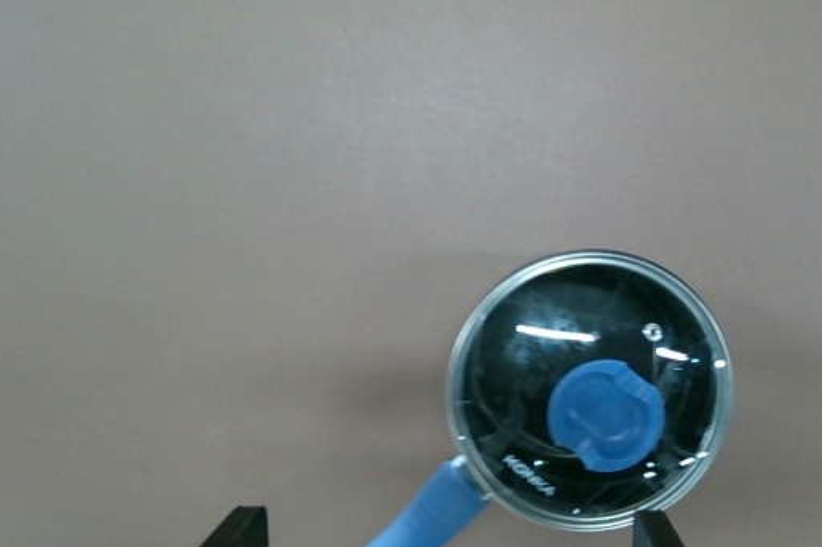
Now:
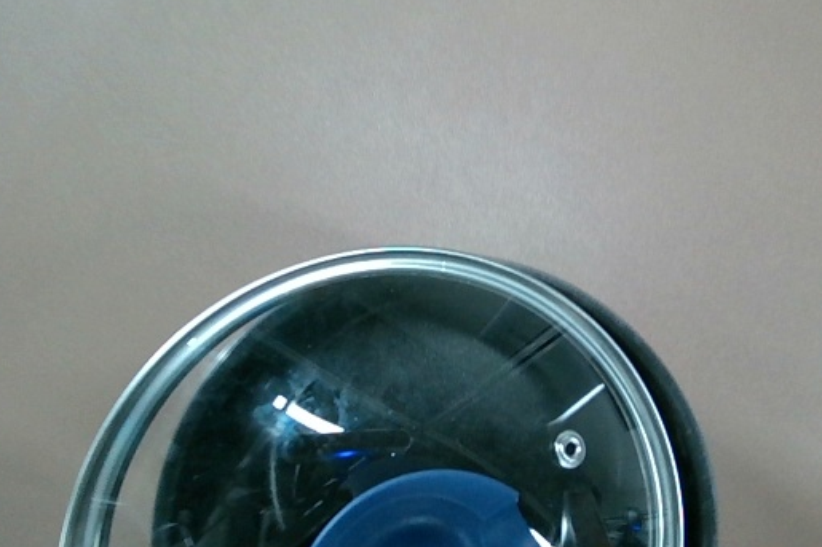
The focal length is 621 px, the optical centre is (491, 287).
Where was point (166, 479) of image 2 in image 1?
[457, 409]
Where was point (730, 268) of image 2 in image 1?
[697, 194]
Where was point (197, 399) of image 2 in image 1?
[456, 369]
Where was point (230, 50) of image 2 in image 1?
[364, 174]
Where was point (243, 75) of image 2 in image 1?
[377, 186]
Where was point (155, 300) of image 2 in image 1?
[379, 330]
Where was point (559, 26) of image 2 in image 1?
[548, 86]
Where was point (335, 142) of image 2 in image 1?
[444, 205]
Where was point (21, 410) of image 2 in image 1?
[333, 413]
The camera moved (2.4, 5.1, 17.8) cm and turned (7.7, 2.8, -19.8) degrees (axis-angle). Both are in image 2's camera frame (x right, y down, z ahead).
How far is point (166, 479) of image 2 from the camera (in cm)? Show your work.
Same point in image 1: (457, 409)
Lens distortion: small
Corrected for the turn = (457, 409) rotated by (-7.7, -2.8, 19.8) degrees = (370, 473)
Disparity in x = 370 - 166 = 204 px
Pixels from centre = 370 - 491 = -121 px
Depth = (focal length * move right - pixels from centre * move ahead) / disparity = (621 * 2.4 - (-121) * 17.8) / 204 = (1490.4 - (-2153.8)) / 204 = 3644.2 / 204 = 17.9 cm
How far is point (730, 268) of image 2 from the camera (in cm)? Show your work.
Same point in image 1: (697, 194)
Lens distortion: small
Corrected for the turn = (697, 194) rotated by (-7.7, -2.8, 19.8) degrees = (668, 346)
Disparity in y = 346 - 268 = 78 px
Pixels from centre = 346 - 287 = 59 px
Depth = (focal length * move down - pixels from centre * move ahead) / disparity = (621 * 5.1 - 59 * 17.8) / 78 = (3167.1 - 1050.2) / 78 = 2116.9 / 78 = 27.1 cm
